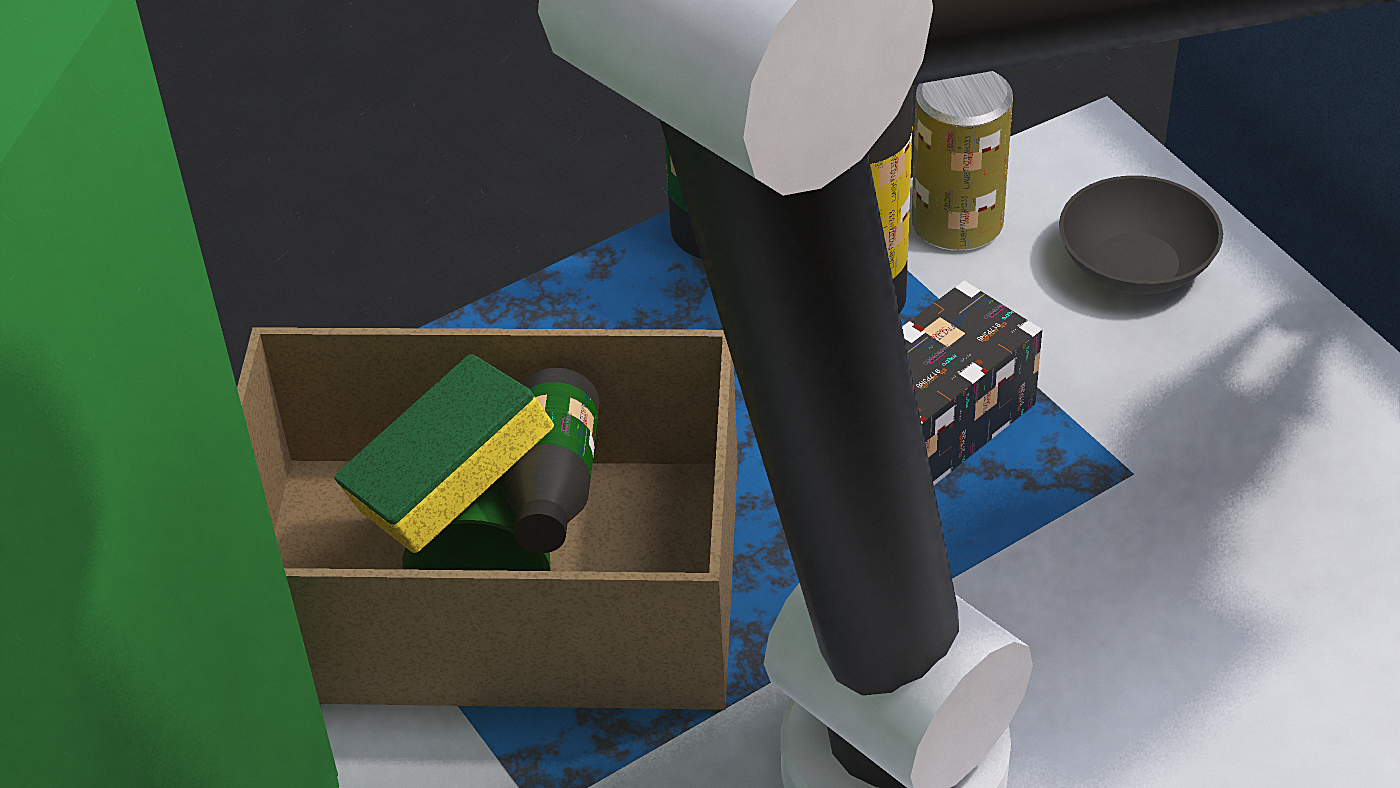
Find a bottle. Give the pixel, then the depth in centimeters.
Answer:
[555,461], 135.5 centimeters

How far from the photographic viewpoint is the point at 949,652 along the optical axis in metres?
1.216

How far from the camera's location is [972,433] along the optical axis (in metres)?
1.495

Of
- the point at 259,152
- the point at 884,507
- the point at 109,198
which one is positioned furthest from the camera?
the point at 259,152

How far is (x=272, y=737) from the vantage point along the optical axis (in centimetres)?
123.1

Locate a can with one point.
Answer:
(961,160)

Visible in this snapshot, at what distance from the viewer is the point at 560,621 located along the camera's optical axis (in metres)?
1.324

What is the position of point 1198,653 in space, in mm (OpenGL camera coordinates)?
(300, -156, -1393)

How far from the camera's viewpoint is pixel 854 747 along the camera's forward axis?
1.279 metres

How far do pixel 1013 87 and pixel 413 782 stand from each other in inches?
62.54

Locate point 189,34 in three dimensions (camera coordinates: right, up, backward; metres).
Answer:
(-0.630, 0.444, -2.861)

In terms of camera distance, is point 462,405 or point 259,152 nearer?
point 462,405

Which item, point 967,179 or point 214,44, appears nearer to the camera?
point 967,179

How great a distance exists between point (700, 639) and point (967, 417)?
0.258 m

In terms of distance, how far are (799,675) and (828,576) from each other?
0.144 m

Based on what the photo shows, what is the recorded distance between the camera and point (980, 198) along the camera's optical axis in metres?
1.611

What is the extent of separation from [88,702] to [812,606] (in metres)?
0.369

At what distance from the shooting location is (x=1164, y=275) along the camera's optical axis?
5.307 ft

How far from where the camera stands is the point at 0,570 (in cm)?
90.9
